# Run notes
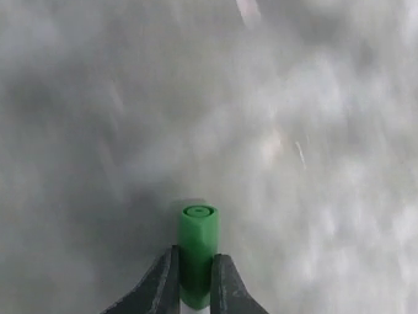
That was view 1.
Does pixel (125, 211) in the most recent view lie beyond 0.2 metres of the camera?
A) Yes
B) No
B)
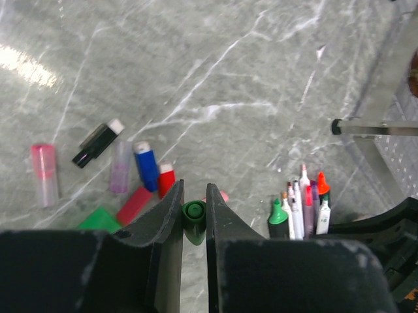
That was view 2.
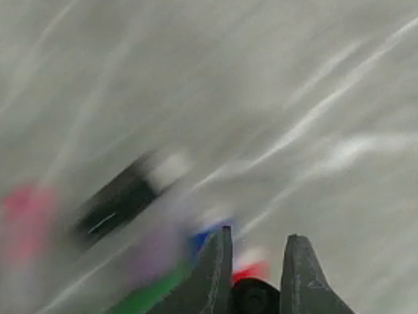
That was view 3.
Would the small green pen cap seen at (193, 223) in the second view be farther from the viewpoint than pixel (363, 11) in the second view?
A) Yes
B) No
B)
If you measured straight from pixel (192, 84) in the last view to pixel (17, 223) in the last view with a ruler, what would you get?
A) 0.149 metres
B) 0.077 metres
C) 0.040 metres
B)
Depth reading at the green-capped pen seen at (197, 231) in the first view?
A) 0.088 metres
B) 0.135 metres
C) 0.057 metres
B)
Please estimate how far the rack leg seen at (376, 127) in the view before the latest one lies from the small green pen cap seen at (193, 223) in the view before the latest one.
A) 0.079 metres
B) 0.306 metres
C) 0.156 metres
B)
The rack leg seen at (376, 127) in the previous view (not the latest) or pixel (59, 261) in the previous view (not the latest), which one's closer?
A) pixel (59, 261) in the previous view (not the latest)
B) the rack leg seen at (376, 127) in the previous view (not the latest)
A)
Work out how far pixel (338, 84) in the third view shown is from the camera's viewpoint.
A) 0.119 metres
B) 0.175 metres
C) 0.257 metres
C)
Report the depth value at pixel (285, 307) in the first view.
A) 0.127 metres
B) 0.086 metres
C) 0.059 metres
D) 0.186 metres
D)
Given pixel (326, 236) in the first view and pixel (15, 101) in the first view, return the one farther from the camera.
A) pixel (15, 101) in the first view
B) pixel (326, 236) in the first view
B)
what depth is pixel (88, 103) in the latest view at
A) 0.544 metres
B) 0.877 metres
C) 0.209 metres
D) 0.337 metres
C)
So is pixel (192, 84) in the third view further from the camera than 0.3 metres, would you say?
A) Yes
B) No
B)
